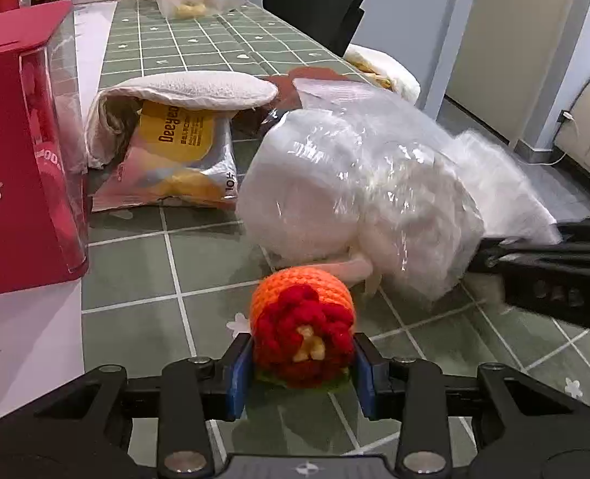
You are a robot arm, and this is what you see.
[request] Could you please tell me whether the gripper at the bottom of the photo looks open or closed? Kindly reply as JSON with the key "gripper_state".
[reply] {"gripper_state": "open"}
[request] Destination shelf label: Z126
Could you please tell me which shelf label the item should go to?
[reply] The item should go to the shelf labelled Z126.
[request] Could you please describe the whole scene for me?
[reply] A table with a green gridded covering holds a crocheted orange and red item between the gripper's fingers, with bunched clear plastic bags behind it. To the left are a red box and a snack packet with a folded white cloth over it. A grey floor and a pale wall can be seen in the background.
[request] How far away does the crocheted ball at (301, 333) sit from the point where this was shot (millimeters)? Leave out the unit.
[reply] 123
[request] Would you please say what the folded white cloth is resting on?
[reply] The snack packet
